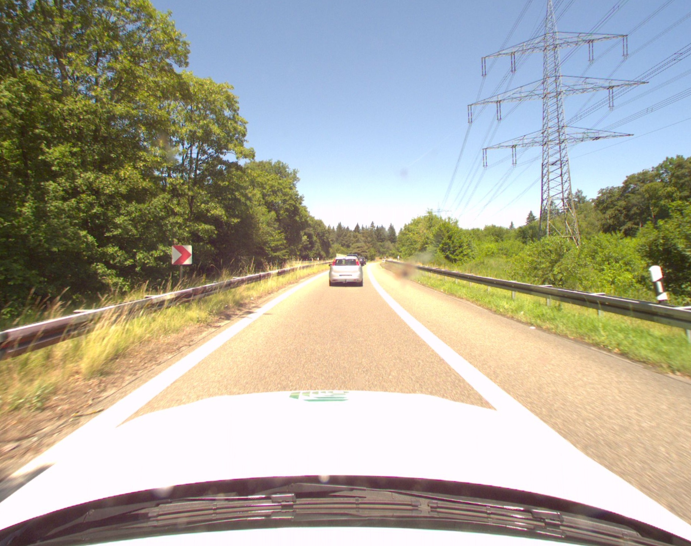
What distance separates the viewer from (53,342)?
4.23 m

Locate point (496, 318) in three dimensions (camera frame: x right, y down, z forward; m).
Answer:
(3.59, 1.05, 9.33)

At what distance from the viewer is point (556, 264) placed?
68.6 ft

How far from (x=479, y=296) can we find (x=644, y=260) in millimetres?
7294

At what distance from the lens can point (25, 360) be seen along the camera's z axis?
12.5 feet

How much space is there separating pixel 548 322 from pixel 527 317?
2.53ft

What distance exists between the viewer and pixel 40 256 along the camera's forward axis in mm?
11209

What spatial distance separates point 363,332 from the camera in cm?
740

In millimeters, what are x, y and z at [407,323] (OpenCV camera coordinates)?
(1323, 1088, 8356)

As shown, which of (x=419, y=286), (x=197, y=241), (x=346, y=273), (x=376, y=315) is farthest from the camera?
(x=197, y=241)

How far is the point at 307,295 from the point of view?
13.7 meters

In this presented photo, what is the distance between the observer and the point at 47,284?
11.3 metres

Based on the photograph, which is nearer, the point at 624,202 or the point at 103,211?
the point at 103,211

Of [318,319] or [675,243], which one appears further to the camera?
[675,243]

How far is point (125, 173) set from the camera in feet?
45.8

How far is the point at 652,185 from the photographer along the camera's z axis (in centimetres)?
7729

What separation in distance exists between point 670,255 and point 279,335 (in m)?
15.2

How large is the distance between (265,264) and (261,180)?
9963 millimetres

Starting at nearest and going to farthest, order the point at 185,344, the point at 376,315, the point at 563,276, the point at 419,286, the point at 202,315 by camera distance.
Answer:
the point at 185,344
the point at 202,315
the point at 376,315
the point at 419,286
the point at 563,276

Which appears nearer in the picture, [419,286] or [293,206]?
[419,286]

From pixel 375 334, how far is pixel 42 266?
39.6 feet

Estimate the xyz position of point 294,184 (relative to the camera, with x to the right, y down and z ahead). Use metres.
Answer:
(-6.64, -11.17, 46.11)

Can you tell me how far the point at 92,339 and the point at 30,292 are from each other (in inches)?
322
